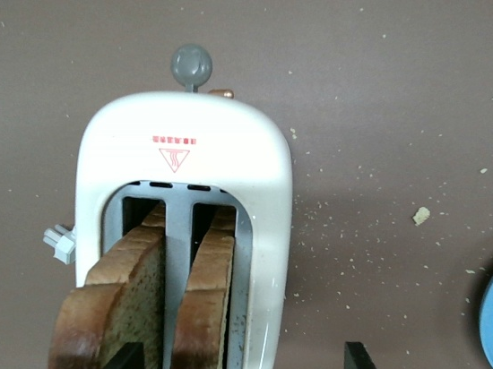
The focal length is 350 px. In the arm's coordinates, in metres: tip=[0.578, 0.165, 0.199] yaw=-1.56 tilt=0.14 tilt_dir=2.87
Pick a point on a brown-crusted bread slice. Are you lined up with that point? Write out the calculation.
Brown-crusted bread slice: at (201, 322)
Going straight down, the gripper lands at: (252, 305)
Gap right in the image ≈ -0.015 m
Gap up in the image ≈ 0.025 m, after correcting for the viewing angle (in raw pixels, the point is below the landing spot)
Image right, in the arm's axes = (cos(yaw), sin(yaw)) = (cos(-1.56), sin(-1.56)) = (0.011, -1.000)
Image up, in the arm's axes = (-sin(yaw), cos(yaw)) = (1.000, 0.011)
Move = gap right × image right + gap up × image up = -0.015 × (0.011, -1.000) + 0.025 × (1.000, 0.011) = (0.025, 0.015) m
Goal = tip + move = (0.578, 0.165) + (0.025, 0.015) = (0.603, 0.180) m
Distance to move = √(0.025² + 0.015²) = 0.029 m
Lined up (within 0.02 m)? 0.029 ≥ 0.02, so no
